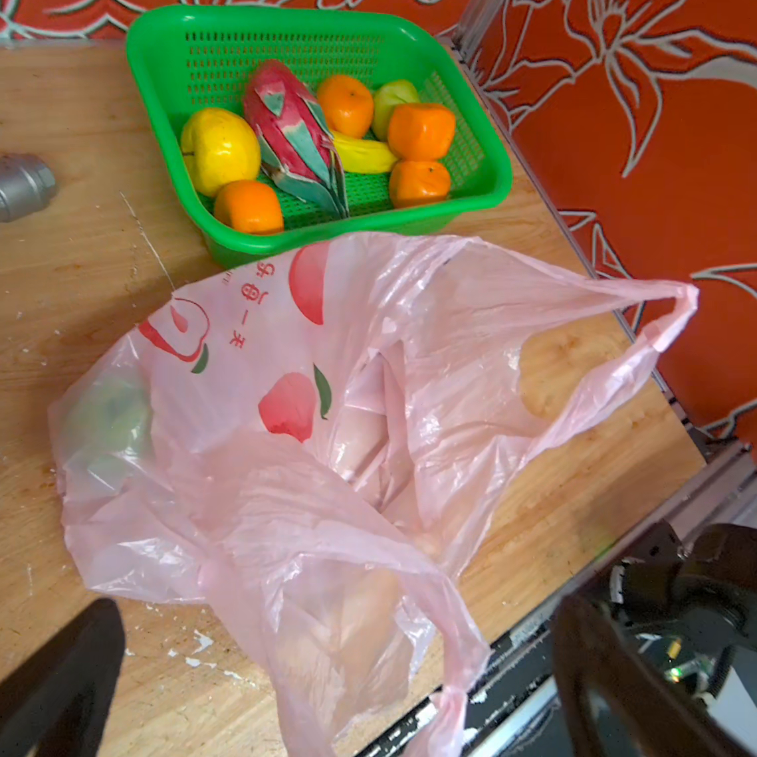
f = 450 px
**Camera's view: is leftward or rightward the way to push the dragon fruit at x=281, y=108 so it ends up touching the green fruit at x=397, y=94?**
rightward

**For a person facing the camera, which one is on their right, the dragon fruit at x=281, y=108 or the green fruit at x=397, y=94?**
the dragon fruit

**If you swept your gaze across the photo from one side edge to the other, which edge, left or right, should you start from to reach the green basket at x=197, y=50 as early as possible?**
left

